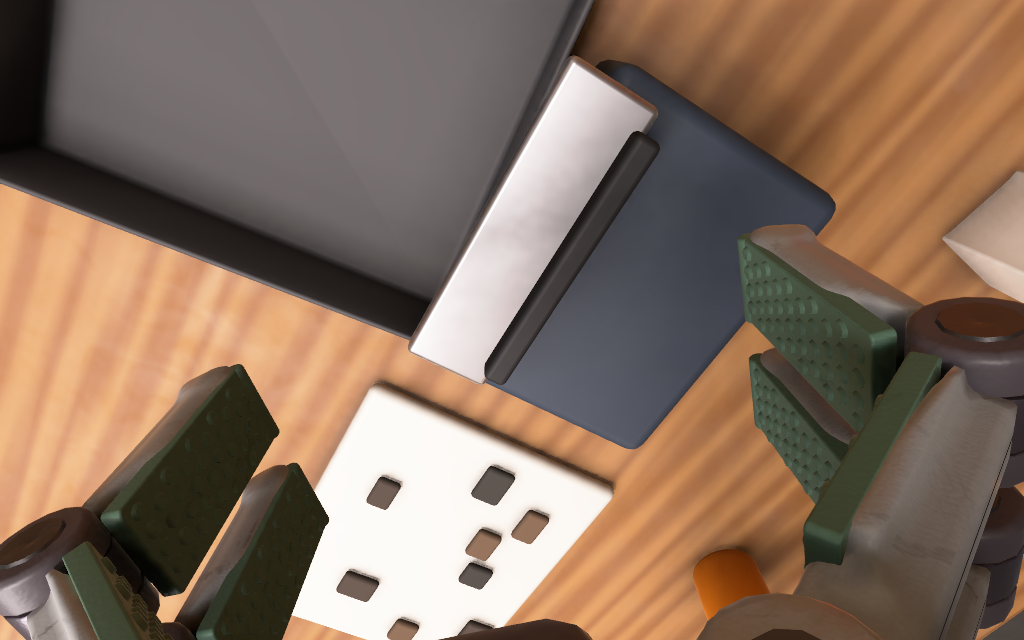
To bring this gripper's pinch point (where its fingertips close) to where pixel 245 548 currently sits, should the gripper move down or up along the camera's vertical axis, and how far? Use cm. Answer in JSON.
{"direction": "down", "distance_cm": 3.0}

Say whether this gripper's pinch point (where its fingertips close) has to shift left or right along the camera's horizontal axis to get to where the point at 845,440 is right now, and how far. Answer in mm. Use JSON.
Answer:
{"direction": "right", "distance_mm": 60}

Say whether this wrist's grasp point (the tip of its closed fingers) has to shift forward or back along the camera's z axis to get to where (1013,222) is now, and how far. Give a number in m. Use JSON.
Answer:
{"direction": "forward", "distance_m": 0.150}

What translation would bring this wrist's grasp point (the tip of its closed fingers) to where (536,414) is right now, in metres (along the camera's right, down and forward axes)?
(0.017, 0.043, 0.230)

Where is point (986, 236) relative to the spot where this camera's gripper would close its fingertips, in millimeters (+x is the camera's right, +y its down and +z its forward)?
(247, -61, 159)

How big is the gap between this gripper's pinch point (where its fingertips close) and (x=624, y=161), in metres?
0.114

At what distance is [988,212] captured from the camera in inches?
11.83

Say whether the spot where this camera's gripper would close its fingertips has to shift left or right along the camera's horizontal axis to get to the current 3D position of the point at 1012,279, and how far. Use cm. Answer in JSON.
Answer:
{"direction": "right", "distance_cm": 24.9}

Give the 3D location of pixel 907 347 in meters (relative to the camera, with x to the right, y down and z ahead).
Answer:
(0.054, 0.004, 0.077)

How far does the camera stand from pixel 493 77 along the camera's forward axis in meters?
0.272

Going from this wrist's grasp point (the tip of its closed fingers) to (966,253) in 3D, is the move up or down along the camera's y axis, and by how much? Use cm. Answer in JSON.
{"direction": "up", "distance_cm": 5.3}

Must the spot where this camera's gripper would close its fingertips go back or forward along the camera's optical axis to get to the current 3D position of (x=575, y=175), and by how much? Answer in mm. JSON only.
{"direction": "forward", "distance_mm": 85}

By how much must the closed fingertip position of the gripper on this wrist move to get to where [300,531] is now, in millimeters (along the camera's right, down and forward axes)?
(-50, 33, 2)

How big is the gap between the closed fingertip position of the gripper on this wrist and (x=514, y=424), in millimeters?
238

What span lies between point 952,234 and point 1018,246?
0.038 meters

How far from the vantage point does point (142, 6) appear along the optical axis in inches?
10.07

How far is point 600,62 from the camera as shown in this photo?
26.4 centimetres

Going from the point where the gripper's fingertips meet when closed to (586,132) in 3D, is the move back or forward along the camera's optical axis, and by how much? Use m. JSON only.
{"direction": "forward", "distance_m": 0.078}

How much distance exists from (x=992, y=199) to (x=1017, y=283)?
0.171 feet

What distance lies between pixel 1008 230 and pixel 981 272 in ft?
0.117
